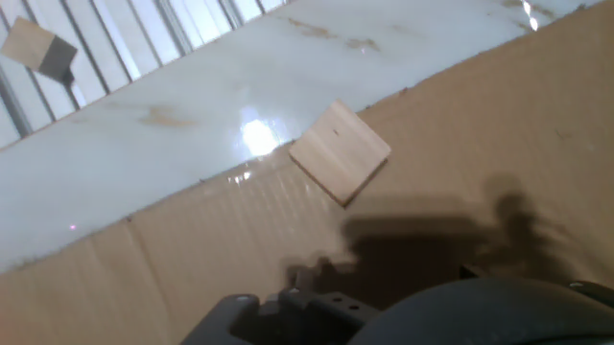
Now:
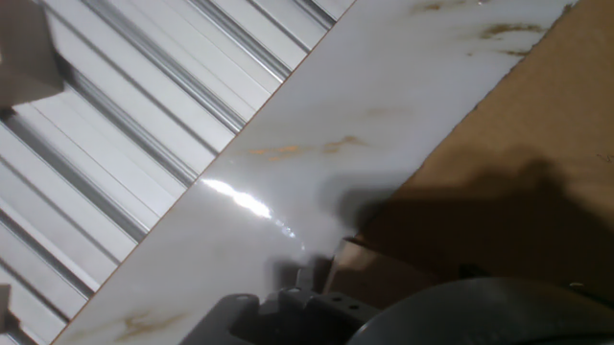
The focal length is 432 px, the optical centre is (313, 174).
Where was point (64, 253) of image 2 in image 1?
[125, 43]
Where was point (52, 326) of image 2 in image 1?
[95, 92]
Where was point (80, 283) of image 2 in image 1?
[125, 69]
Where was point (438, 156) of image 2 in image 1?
[431, 81]
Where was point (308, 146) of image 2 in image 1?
[335, 35]
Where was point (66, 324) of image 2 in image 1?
[106, 94]
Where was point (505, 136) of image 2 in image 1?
[489, 86]
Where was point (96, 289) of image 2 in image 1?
[135, 79]
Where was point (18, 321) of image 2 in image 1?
[73, 79]
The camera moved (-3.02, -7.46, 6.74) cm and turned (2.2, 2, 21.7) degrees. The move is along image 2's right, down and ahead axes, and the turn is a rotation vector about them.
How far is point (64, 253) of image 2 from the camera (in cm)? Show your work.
In image 1: (125, 43)
Lens distortion: small
Corrected for the turn = (125, 43) rotated by (-2.2, -2, -21.7) degrees = (76, 140)
Parallax in y = 140 - 253 = -113 px
Pixels from centre = 140 - 174 = -34 px
Depth = (focal length * move down - pixels from centre * move ahead) / parallax = (432 * (-7.46) - (-34) * 6.74) / (-113) = (-3222.72 - (-229.16)) / (-113) = -2993.56 / (-113) = 26.5 cm
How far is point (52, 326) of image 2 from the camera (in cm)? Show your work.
In image 1: (95, 92)
Lens distortion: small
Corrected for the turn = (95, 92) rotated by (-2.2, -2, -21.7) degrees = (65, 198)
Parallax in y = 198 - 326 = -128 px
Pixels from centre = 198 - 174 = 24 px
Depth = (focal length * move down - pixels from centre * move ahead) / parallax = (432 * (-7.46) - 24 * 6.74) / (-128) = (-3222.72 - 161.76) / (-128) = -3384.48 / (-128) = 26.4 cm
